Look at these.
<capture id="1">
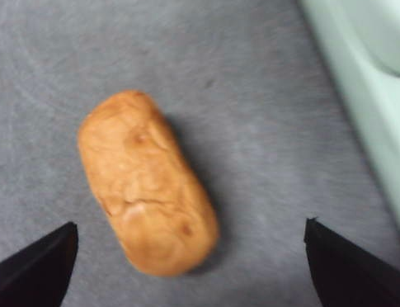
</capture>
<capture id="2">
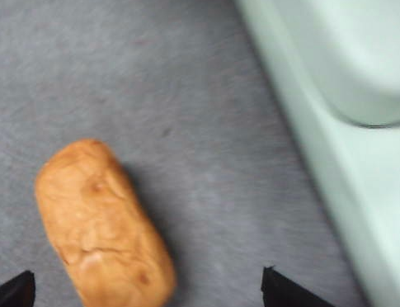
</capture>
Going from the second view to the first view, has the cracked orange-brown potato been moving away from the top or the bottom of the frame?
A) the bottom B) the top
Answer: A
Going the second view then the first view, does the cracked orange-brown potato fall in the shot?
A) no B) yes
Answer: A
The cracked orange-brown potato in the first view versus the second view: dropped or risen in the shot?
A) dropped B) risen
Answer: B
